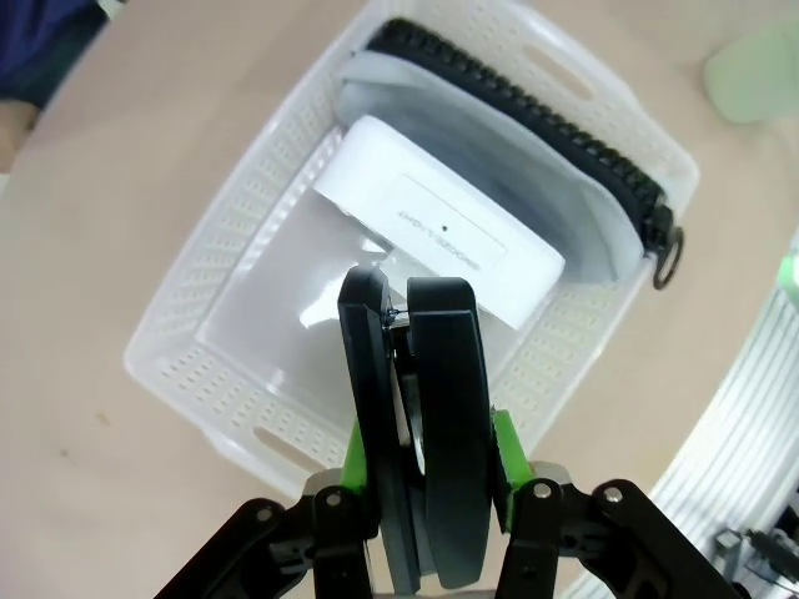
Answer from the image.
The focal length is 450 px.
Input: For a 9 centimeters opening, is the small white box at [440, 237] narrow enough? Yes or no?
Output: Yes
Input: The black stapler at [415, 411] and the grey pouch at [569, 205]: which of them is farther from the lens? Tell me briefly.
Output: The grey pouch is more distant.
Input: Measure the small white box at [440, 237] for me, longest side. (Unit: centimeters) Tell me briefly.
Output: Maybe 13.0 centimeters.
